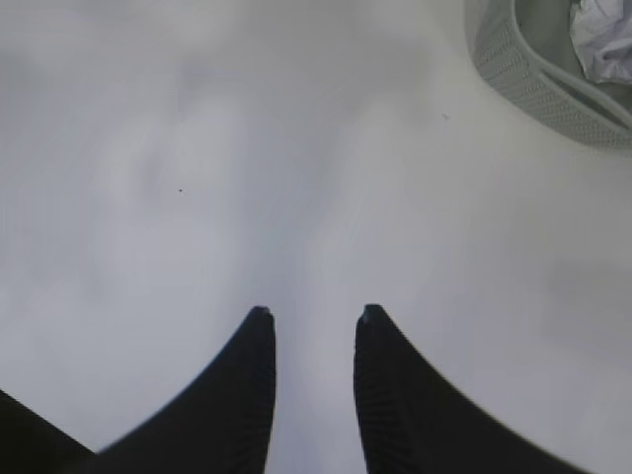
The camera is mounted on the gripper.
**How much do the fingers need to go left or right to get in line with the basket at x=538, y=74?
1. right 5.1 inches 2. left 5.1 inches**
1.

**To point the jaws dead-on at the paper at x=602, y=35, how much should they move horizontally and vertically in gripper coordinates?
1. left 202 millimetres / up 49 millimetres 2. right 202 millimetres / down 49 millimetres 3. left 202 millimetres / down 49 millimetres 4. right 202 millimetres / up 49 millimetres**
4.

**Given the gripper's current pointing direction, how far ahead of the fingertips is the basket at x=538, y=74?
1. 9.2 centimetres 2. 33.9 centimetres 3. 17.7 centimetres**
3.

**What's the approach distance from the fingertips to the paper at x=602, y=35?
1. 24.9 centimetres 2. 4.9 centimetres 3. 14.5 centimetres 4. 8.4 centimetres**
1.

